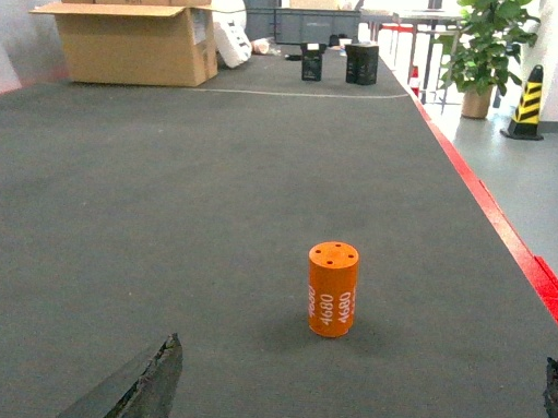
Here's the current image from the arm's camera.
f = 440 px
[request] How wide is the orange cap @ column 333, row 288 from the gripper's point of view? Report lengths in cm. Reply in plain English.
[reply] Maybe 4.3 cm.
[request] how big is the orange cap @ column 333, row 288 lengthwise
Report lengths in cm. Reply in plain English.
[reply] Around 8.9 cm long.
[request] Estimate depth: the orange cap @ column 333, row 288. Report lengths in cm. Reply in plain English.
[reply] The camera is 37.9 cm from the orange cap @ column 333, row 288.
